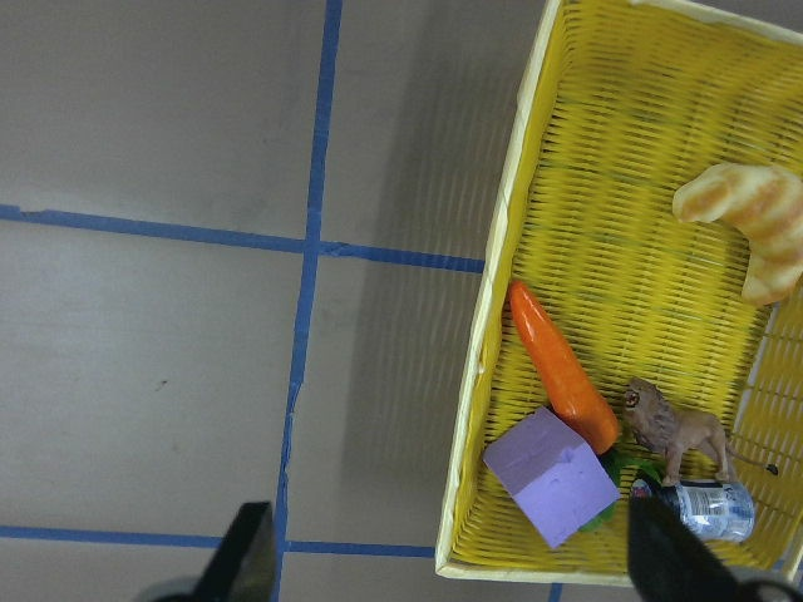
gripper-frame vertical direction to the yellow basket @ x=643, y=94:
up
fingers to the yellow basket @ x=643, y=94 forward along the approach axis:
26.2 cm
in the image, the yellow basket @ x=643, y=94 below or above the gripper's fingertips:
above
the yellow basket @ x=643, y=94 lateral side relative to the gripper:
right
